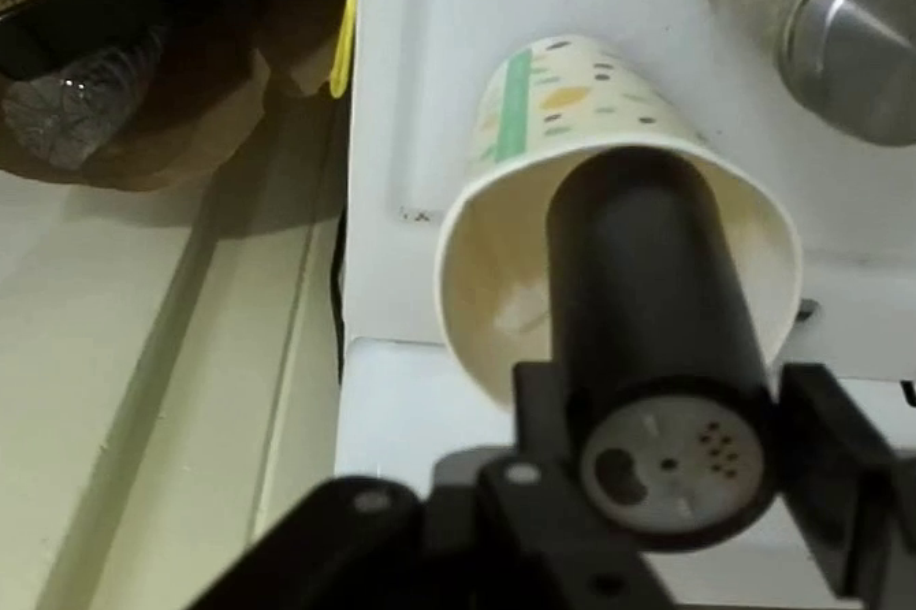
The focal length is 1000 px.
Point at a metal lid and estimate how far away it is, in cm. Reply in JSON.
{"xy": [897, 25], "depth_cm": 22.1}
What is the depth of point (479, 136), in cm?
27.1
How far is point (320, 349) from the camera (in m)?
0.55
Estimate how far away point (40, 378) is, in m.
0.47
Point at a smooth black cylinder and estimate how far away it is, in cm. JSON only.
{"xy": [648, 309], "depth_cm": 16.6}
